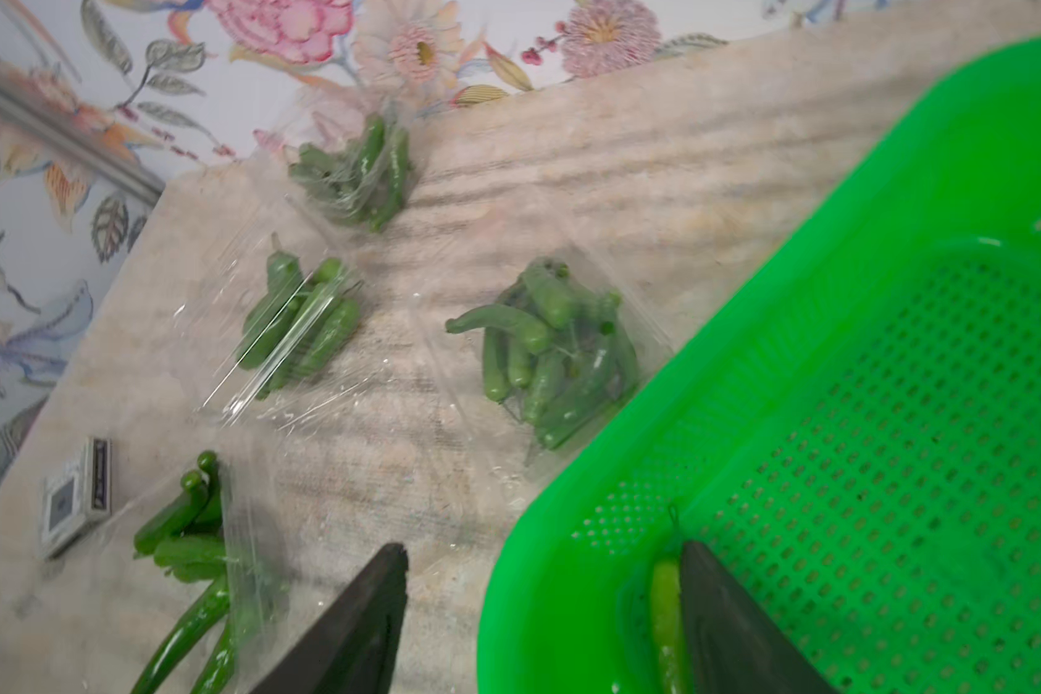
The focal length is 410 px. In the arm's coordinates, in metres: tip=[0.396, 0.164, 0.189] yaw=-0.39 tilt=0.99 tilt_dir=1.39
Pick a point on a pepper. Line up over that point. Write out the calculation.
Pepper: at (664, 623)
Where the gripper would land: (628, 575)
Offset right in the picture ~ 0.017 m
Offset up in the picture ~ -0.021 m
Picture right, in the arm's axes = (cos(yaw), sin(yaw)) = (cos(-0.39), sin(-0.39)) = (0.925, -0.380)
Picture up, in the arm's axes = (-sin(yaw), cos(yaw)) = (0.380, 0.925)
Move = offset right * picture right + offset up * picture up = 0.017 * (0.925, -0.380) + (-0.021) * (0.380, 0.925) = (0.008, -0.026) m
Goal = tip + move = (0.396, 0.164) + (0.008, -0.026) = (0.404, 0.138) m
Distance to move = sqrt(0.008**2 + (-0.026)**2) = 0.027 m
Lined up before moving (within 0.02 m)? 0.027 >= 0.02, so no
